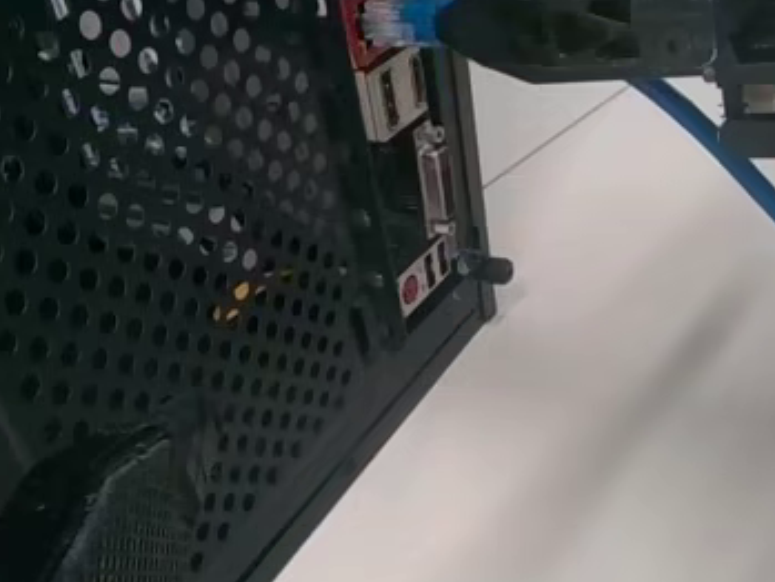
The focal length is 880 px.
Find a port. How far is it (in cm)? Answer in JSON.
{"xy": [394, 105], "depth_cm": 25.4}
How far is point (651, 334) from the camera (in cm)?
31.2
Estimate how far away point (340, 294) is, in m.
0.25
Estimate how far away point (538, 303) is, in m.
0.34
